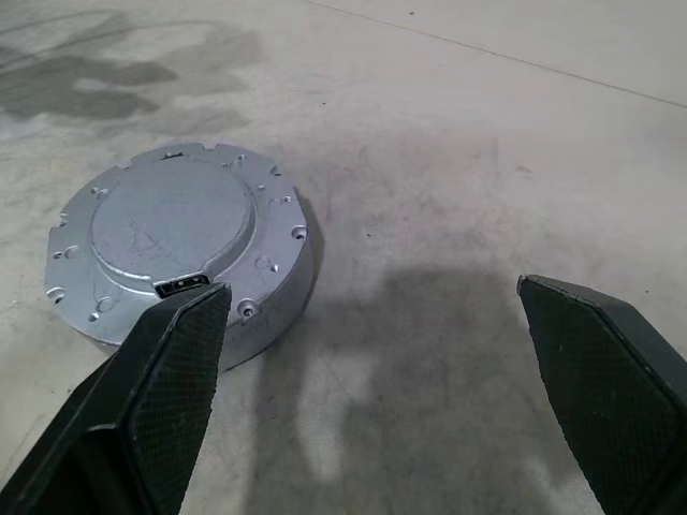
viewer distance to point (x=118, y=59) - 31.2 centimetres
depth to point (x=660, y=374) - 6.0 centimetres
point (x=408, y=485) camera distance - 13.7 centimetres
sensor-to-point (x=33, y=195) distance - 22.4 centimetres
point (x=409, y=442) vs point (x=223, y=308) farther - Point (x=409, y=442)
